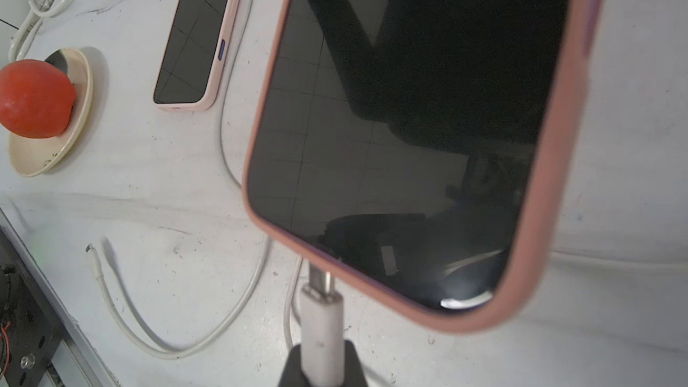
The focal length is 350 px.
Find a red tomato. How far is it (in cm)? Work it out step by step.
Position in the image: (31, 100)
Edges: (22, 135), (42, 61)
Span in the image = √((42 - 22)² + (135 - 61)²) = 77 px
Actual span ≈ 7.9 cm
Depth = focal length × actual span / span in the image = 350 × 7.9 / 77 = 35.9 cm
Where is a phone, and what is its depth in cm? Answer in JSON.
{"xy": [421, 104], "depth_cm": 7.8}
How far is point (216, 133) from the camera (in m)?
0.31
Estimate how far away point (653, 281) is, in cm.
16.4
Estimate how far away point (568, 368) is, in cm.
17.0
